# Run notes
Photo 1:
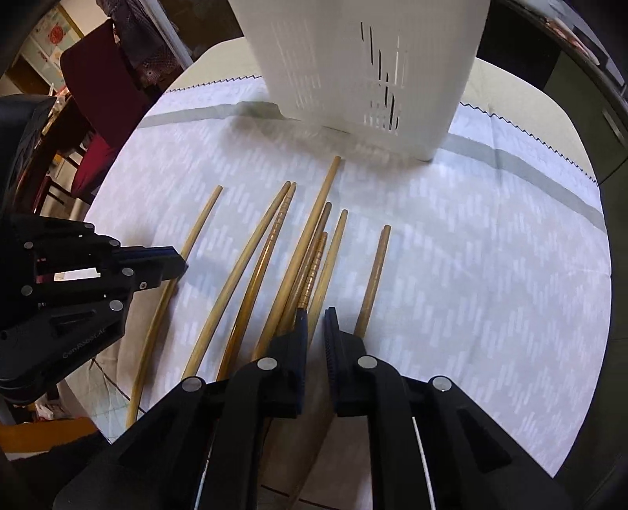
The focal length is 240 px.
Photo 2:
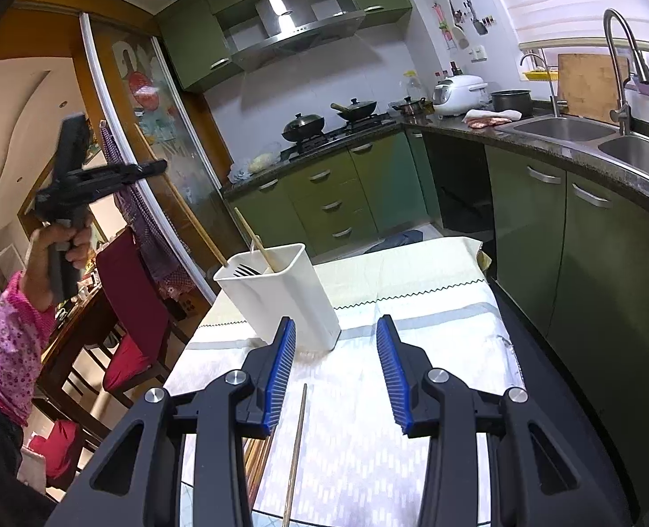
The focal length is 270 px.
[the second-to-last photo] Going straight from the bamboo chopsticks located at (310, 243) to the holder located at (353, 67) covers 10.6 centimeters.
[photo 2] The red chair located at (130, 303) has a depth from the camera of 103.5 centimeters.
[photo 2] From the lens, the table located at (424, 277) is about 43.9 centimeters away.
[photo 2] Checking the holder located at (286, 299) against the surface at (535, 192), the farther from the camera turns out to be the surface at (535, 192).
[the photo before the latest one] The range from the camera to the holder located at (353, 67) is 9.8 centimeters.
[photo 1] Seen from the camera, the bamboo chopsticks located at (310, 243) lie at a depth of 14.2 centimeters.
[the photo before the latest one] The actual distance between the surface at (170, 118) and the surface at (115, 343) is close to 25.0 centimeters.
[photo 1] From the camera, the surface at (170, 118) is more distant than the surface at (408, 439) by 17.0 centimeters.
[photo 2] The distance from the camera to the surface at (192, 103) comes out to 160.1 centimeters.
